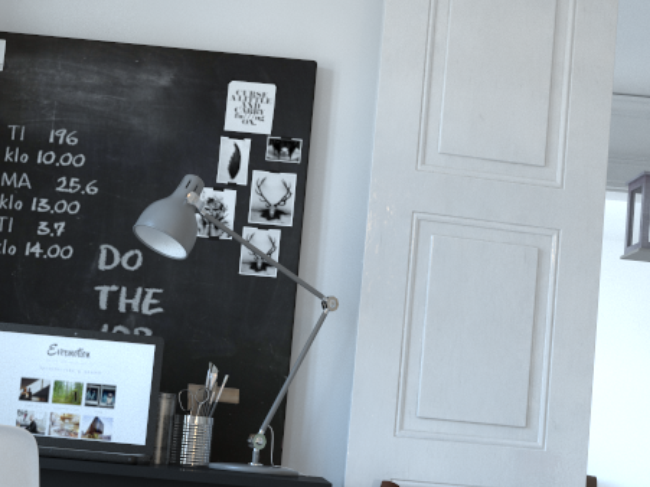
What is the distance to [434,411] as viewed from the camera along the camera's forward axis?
338 centimetres

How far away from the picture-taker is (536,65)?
11.7ft

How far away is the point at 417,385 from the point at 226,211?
71 centimetres

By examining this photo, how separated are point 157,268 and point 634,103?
12.9ft

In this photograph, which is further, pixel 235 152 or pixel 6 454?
pixel 235 152

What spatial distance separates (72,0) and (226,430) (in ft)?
4.26

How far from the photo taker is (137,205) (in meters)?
3.53

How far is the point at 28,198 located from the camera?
352cm

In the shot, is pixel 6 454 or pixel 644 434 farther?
pixel 644 434

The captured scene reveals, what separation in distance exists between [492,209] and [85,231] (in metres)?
1.11

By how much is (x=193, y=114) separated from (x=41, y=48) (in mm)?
465

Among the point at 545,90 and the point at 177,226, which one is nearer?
the point at 177,226

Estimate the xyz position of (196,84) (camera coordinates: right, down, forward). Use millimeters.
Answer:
(-358, -441, 3592)

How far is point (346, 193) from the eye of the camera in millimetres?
3614

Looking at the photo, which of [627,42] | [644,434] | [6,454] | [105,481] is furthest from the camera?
[644,434]

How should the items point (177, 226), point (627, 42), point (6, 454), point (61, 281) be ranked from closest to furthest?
point (6, 454)
point (177, 226)
point (61, 281)
point (627, 42)

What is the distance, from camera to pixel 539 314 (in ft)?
11.4

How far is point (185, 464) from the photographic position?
316cm

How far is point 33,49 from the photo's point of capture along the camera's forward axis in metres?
3.59

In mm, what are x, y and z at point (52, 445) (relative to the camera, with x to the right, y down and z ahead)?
(-667, 495, 3093)

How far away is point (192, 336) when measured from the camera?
3476 millimetres

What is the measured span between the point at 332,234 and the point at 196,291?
415 mm

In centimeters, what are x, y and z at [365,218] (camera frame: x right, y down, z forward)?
(11, -7, 345)
